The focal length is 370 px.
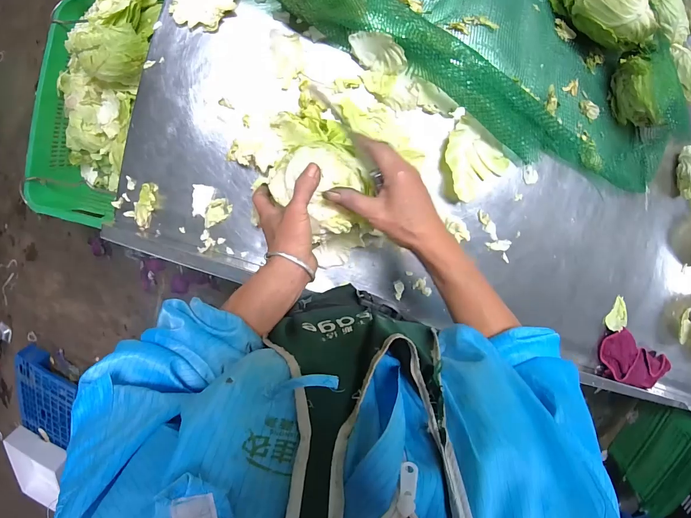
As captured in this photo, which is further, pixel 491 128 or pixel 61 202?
pixel 61 202

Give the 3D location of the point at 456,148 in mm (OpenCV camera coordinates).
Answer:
(157, -150, 475)

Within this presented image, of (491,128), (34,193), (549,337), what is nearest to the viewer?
(549,337)

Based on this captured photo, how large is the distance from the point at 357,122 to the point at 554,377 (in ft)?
1.244

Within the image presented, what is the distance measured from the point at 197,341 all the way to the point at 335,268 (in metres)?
0.269

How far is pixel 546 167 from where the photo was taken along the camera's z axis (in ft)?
1.649

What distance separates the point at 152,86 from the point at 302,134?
24.6 cm

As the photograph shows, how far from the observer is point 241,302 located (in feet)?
1.169

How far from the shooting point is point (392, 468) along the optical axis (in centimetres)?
18.0

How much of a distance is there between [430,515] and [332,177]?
0.324 metres

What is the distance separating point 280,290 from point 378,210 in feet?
0.421

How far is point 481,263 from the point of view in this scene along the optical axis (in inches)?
21.07

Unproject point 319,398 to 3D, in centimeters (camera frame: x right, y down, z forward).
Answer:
(-1.5, 9.4, 23.6)

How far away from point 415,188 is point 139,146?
404mm

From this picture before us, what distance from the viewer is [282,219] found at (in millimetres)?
385

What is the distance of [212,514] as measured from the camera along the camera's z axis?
5.19 inches

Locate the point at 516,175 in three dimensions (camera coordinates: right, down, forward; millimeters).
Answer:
(263, -123, 500)

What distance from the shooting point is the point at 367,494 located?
0.550 feet

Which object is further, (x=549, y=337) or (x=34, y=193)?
(x=34, y=193)

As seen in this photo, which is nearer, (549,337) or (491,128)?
(549,337)

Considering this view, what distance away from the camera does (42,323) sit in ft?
3.954

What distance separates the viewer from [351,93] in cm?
46.8

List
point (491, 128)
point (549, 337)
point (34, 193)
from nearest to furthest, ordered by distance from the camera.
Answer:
point (549, 337) < point (491, 128) < point (34, 193)
